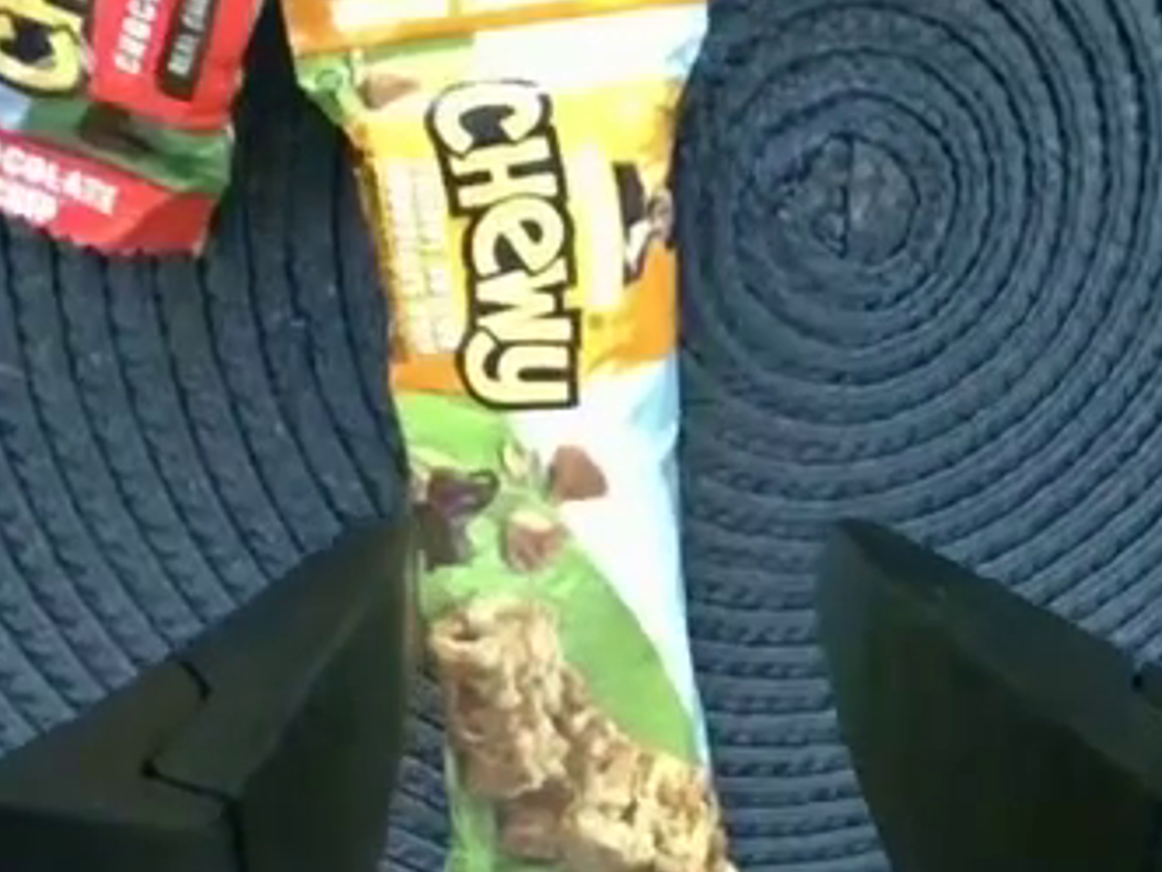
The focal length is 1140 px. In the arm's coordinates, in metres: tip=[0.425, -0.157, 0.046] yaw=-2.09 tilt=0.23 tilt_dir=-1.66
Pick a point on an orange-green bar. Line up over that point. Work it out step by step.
Orange-green bar: at (523, 457)
Where the gripper would land: (585, 497)
Error right in the picture ≈ -0.006 m
Error up in the picture ≈ 0.005 m
Picture right, in the arm's axes = (cos(yaw), sin(yaw)) = (cos(-2.09), sin(-2.09)) = (-0.496, -0.868)
Picture up, in the arm's axes = (-sin(yaw), cos(yaw)) = (0.868, -0.496)
Move = error right × picture right + error up × picture up = -0.006 × (-0.496, -0.868) + 0.005 × (0.868, -0.496) = (0.007, 0.003) m
New position = tip + move = (0.425, -0.157) + (0.007, 0.003) = (0.432, -0.154) m
Length of the move = √(0.007² + 0.003²) = 0.008 m
Lined up to begin with (within 0.02 m)? 0.008 < 0.02, so yes
